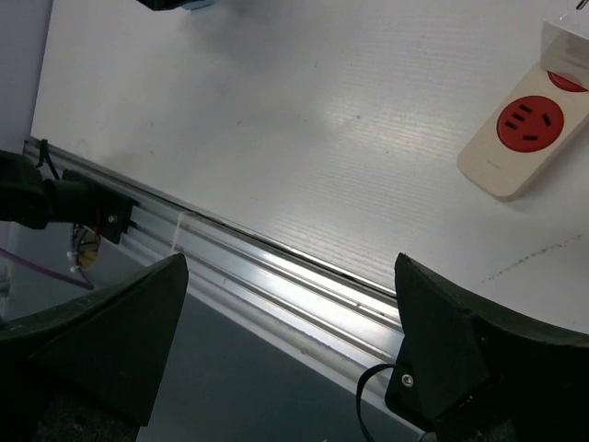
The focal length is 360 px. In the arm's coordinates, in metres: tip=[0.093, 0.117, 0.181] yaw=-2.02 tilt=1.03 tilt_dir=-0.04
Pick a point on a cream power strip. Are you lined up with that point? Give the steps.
Cream power strip: at (543, 114)
Going straight down, the gripper lands at: (417, 248)
Gap right in the image ≈ 0.089 m
Gap up in the image ≈ 0.087 m
Image right, in the arm's axes = (cos(yaw), sin(yaw)) = (cos(-2.02), sin(-2.02)) = (-0.434, -0.901)
Image up, in the arm's axes = (-sin(yaw), cos(yaw)) = (0.901, -0.434)
Move = gap right × image right + gap up × image up = 0.089 × (-0.434, -0.901) + 0.087 × (0.901, -0.434) = (0.040, -0.118) m
Target = tip + move = (0.093, 0.117) + (0.040, -0.118) = (0.133, -0.001) m
Distance to move = √(0.040² + (-0.118)²) = 0.125 m
Lined up (within 0.02 m)? 0.125 ≥ 0.02, so no
